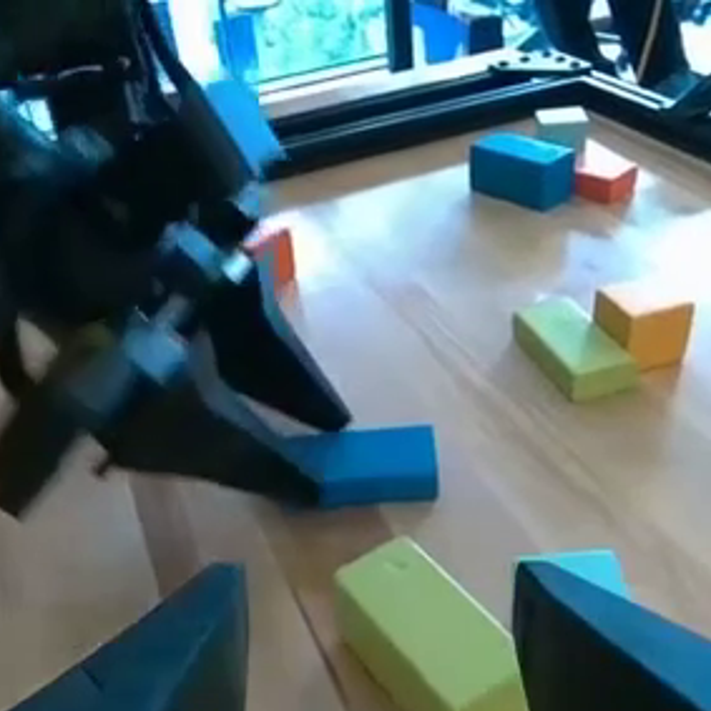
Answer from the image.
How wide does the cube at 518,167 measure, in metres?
0.039 m
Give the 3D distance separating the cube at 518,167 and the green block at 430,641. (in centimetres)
36.2 cm
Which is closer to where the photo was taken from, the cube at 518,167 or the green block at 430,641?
the green block
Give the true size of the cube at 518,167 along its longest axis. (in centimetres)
6.7 cm
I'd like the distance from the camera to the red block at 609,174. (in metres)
0.487 m
